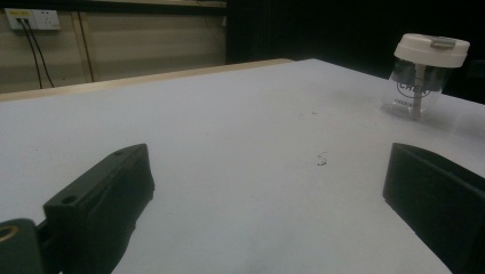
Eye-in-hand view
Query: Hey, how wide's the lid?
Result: Probably around 3 cm.
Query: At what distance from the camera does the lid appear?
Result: Somewhere near 33 cm.
